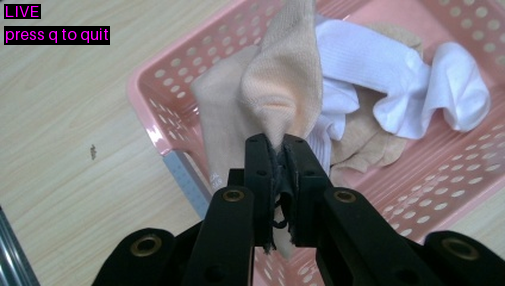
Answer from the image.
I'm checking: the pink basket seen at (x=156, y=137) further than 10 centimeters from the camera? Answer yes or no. Yes
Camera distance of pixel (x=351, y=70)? 22.2 centimeters.
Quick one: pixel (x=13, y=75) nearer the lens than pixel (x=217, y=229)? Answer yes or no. No
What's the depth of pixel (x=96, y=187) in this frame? It's 26.6 centimeters away.
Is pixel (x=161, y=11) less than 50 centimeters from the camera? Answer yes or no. Yes
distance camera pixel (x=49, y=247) Depth: 26.1 centimeters.
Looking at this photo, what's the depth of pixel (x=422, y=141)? It's 24.7 centimeters away.
